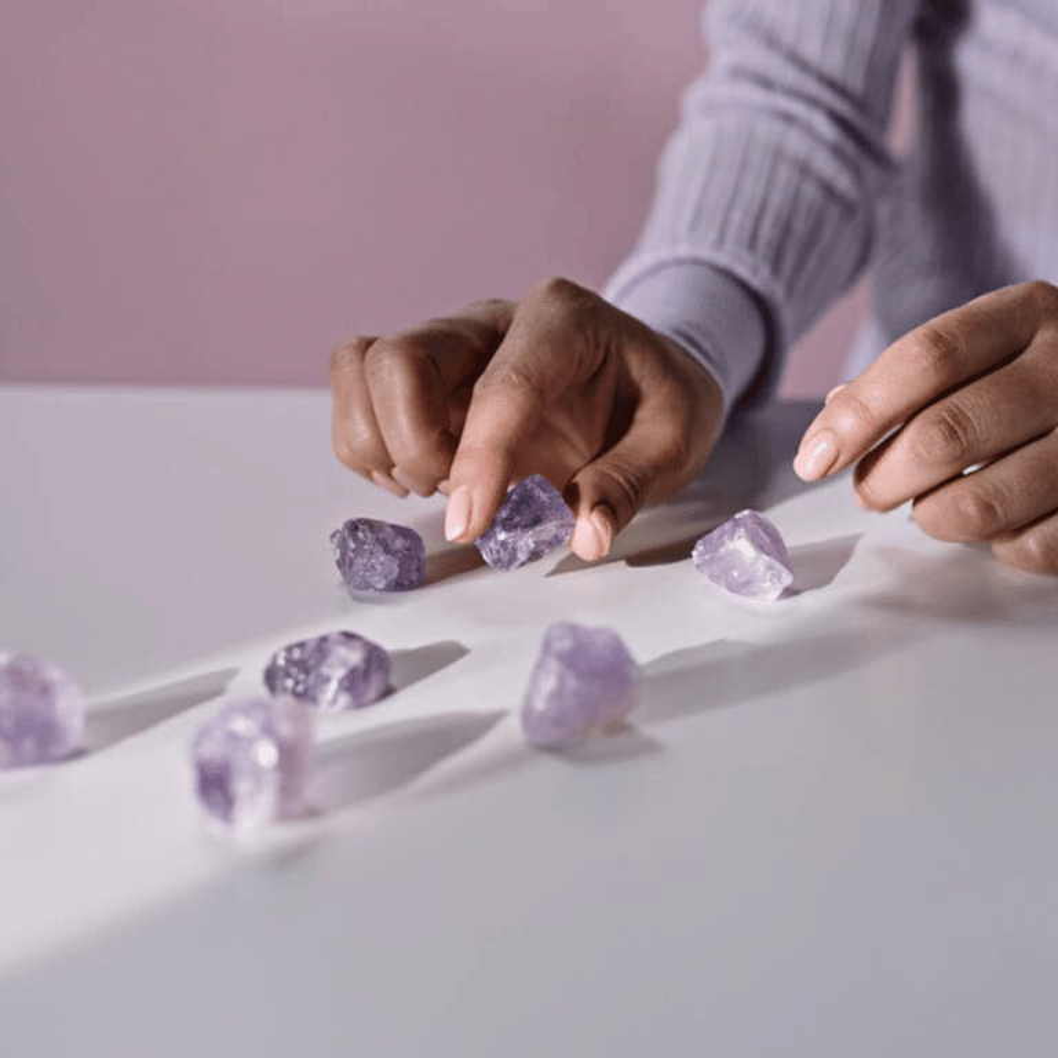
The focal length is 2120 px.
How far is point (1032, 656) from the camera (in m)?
0.470
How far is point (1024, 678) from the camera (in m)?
0.459
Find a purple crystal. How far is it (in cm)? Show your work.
Position in the image: (254, 762)
Edge pixels: (223, 821), (285, 699)
Apparent span = sqrt((285 - 223)**2 + (821 - 699)**2) = 137 px
Actual span ~ 2.6 cm
Distance from the camera = focal length * actual span / apparent span = 2120 * 2.6 / 137 = 40.2 cm
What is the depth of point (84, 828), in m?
0.402
